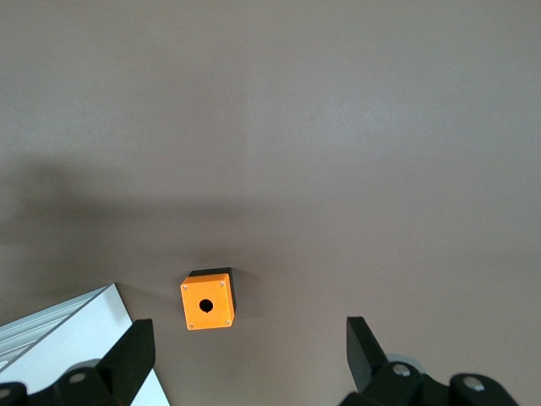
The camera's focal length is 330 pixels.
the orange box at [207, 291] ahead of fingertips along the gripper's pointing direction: 33.3 centimeters.
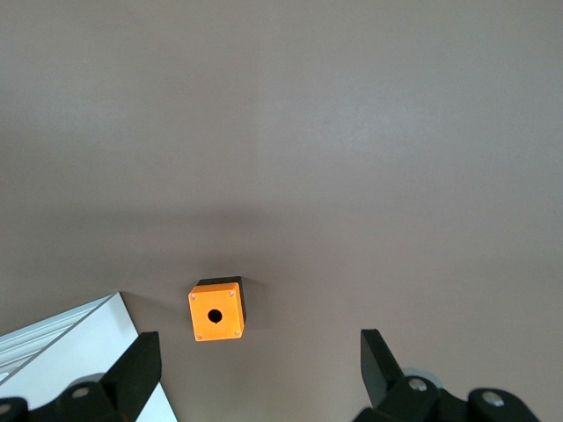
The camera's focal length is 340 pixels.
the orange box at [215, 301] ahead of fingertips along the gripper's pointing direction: 33.2 centimeters.
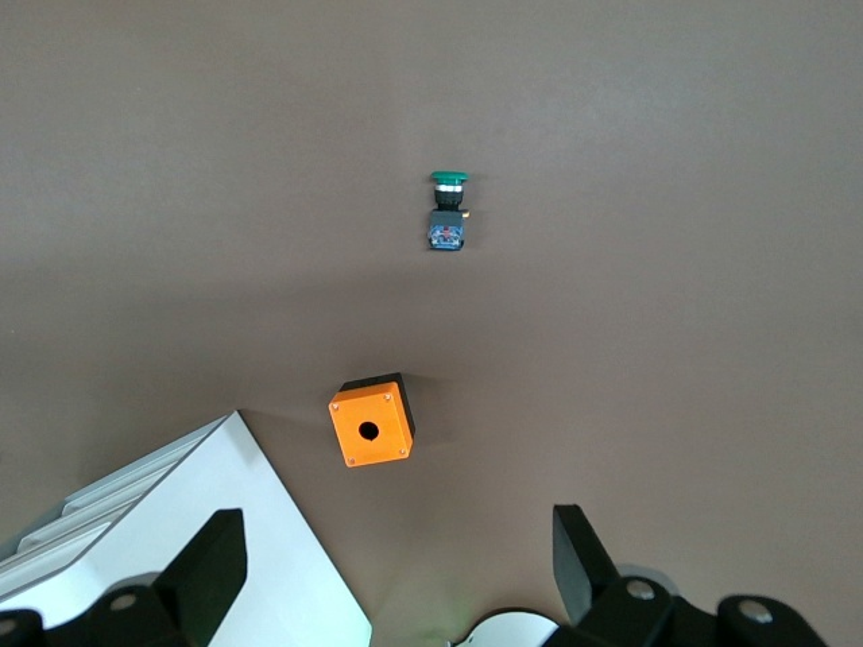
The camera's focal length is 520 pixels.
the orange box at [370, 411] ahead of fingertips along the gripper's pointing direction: 38.3 centimeters.
